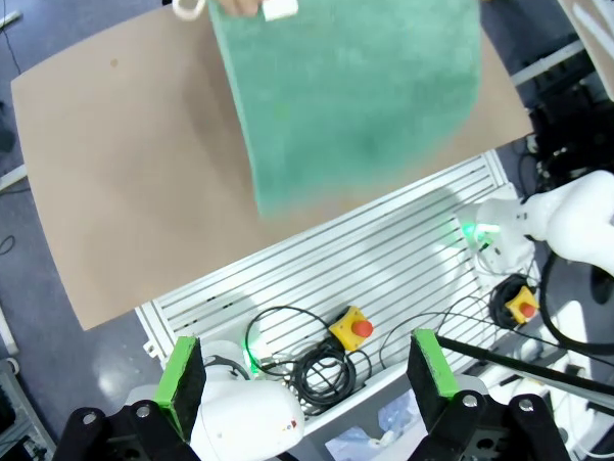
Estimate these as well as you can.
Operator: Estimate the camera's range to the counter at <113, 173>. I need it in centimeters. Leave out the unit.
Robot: 65.6
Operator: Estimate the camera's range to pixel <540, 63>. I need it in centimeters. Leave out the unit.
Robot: 150.8
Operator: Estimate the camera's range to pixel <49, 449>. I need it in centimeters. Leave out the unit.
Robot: 117.8
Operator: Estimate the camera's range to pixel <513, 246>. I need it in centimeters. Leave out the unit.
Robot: 86.6
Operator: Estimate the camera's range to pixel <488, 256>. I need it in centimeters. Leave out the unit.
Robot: 92.8
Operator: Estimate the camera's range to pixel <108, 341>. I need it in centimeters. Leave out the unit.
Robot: 141.7
